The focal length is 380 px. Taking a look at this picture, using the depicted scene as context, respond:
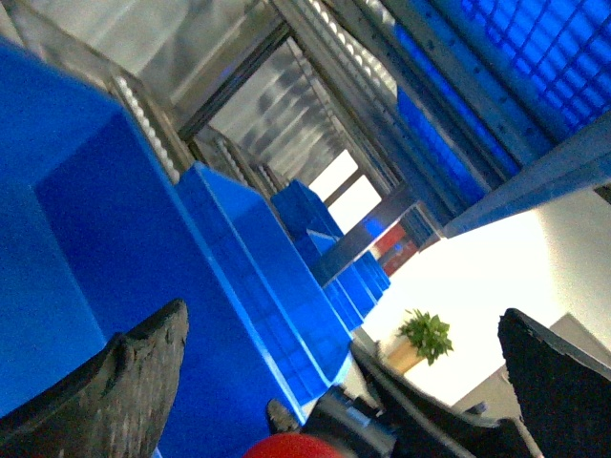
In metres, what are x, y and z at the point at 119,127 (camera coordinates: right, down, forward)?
(-0.223, -0.128, 0.454)

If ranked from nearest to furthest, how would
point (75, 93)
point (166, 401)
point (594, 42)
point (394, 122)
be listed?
1. point (166, 401)
2. point (594, 42)
3. point (75, 93)
4. point (394, 122)

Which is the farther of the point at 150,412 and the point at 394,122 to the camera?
the point at 394,122

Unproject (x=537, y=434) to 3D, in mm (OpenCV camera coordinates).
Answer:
(54, 47, 88)

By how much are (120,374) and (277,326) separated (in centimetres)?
52.7

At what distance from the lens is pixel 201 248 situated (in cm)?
43.0

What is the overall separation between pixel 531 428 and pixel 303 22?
98.3 centimetres

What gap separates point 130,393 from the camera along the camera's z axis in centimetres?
7.2

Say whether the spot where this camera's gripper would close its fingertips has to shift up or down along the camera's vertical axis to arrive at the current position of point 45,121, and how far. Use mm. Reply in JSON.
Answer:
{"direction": "up", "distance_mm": 142}

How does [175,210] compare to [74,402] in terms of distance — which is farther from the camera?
[175,210]

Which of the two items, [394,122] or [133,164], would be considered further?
[394,122]

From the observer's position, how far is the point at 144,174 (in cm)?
44.6

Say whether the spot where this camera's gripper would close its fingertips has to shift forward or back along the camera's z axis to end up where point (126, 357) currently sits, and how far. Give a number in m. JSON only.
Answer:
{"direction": "back", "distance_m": 0.027}

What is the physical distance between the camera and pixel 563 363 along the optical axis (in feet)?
0.261

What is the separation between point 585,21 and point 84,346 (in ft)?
1.704

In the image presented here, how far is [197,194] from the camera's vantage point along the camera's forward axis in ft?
2.021

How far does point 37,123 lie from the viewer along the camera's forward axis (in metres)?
0.402

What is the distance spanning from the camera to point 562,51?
276mm

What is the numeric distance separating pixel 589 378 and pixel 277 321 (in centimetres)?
53.1

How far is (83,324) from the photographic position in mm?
428

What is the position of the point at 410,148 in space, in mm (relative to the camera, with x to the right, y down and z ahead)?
(228, -186, 829)

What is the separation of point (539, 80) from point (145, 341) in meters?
0.373

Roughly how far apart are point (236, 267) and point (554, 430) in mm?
539

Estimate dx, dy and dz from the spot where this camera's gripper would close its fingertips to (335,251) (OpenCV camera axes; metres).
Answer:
(0.071, 0.025, 0.911)

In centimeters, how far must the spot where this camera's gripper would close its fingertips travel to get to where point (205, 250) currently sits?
35.3

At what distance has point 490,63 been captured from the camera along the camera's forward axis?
352mm

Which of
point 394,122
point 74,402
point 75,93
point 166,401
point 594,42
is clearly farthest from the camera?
point 394,122
